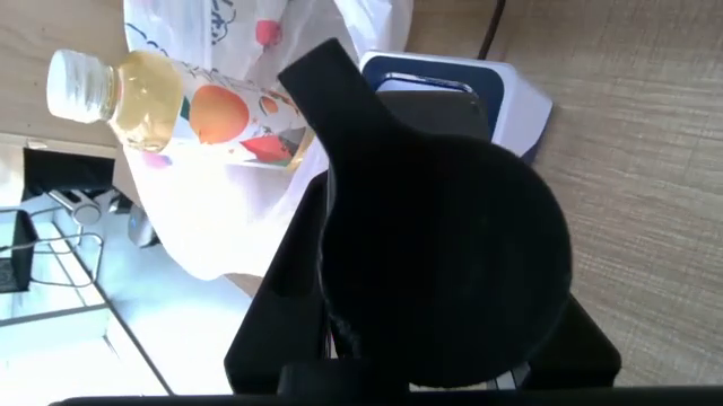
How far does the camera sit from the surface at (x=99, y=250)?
Looks like 107.3 inches.
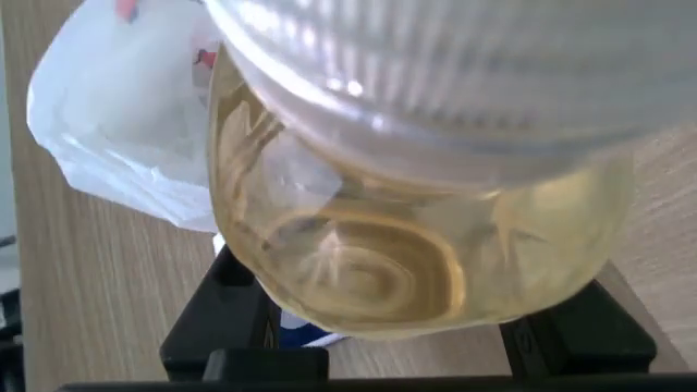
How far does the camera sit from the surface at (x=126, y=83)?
Looks like 10.9 inches.
